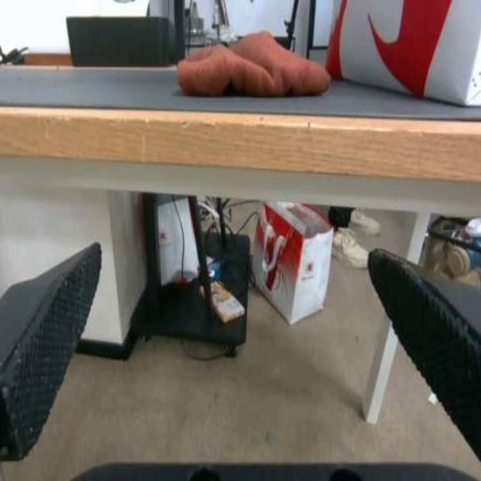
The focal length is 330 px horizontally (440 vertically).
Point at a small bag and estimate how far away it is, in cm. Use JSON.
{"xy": [292, 239], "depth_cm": 129.8}
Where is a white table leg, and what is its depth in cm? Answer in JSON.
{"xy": [386, 348], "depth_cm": 91.9}
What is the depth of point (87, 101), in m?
0.255
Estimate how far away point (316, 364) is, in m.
1.182
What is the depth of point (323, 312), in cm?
140.0
